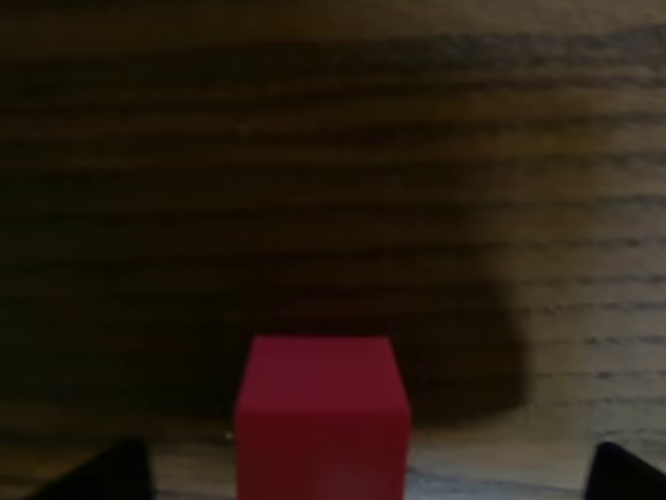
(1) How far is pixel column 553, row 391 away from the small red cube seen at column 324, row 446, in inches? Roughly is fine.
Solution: 2 inches
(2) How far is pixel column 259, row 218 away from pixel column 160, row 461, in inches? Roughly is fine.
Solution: 2 inches
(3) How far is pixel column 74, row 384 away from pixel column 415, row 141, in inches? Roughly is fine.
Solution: 3 inches
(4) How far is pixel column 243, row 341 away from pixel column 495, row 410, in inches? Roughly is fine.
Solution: 2 inches
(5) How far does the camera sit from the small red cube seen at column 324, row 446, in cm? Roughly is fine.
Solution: 8 centimetres
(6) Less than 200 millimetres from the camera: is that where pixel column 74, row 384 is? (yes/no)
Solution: yes
